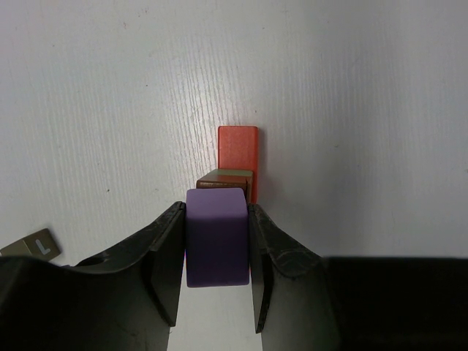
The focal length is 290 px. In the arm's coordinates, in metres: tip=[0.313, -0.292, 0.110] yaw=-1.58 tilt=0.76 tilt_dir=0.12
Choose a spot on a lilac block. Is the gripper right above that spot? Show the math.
Lilac block: pixel (216, 233)
Where the gripper would land: (218, 210)
Gap right in the image: about 0.002 m
Gap up in the image: about -0.007 m
Image right, in the arm's axes = (cos(yaw), sin(yaw)) = (cos(-1.58), sin(-1.58)) = (-0.009, -1.000)
Image up, in the arm's axes = (-sin(yaw), cos(yaw)) = (1.000, -0.009)
Move = gap right * image right + gap up * image up = 0.002 * (-0.009, -1.000) + (-0.007) * (1.000, -0.009) = (-0.007, -0.002) m
Goal = tip + move = (0.313, -0.292) + (-0.007, -0.002) = (0.306, -0.294) m
Length of the move = sqrt((-0.007)^2 + (-0.002)^2) = 0.007 m
Lined up (within 0.02 m)? 0.007 < 0.02, so yes
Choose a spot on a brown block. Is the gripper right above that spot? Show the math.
Brown block: pixel (224, 179)
Where the gripper would land: (218, 210)
Gap right in the image: about 0.000 m
Gap up in the image: about 0.013 m
Image right, in the arm's axes = (cos(yaw), sin(yaw)) = (cos(-1.58), sin(-1.58)) = (-0.009, -1.000)
Image up, in the arm's axes = (-sin(yaw), cos(yaw)) = (1.000, -0.009)
Move = gap right * image right + gap up * image up = 0.000 * (-0.009, -1.000) + 0.013 * (1.000, -0.009) = (0.013, 0.000) m
Goal = tip + move = (0.313, -0.292) + (0.013, 0.000) = (0.326, -0.292) m
Length of the move = sqrt(0.013^2 + 0.000^2) = 0.013 m
Lined up (within 0.02 m)? 0.013 < 0.02, so yes
